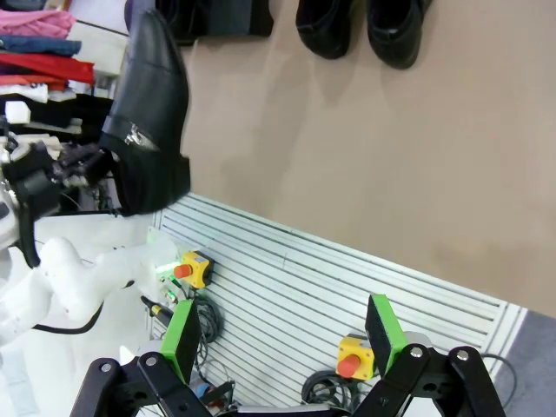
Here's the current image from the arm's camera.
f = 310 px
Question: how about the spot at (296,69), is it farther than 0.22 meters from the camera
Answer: yes

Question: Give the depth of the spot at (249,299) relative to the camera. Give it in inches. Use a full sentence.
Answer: Relative to the camera, the spot at (249,299) sits at a depth of 31.3 inches.

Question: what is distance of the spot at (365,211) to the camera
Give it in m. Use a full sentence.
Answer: The spot at (365,211) lies at roughly 0.477 meters from the camera.

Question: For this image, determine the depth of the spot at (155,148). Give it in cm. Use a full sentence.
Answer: The estimated depth of the spot at (155,148) from the camera is 35.0 centimeters.

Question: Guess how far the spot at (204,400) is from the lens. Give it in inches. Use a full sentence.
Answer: The distance between the lens and the spot at (204,400) is 23.8 inches.

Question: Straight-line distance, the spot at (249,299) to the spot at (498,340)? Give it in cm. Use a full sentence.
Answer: Measured in 3D, the distance from the spot at (249,299) to the spot at (498,340) is 59.5 centimeters.

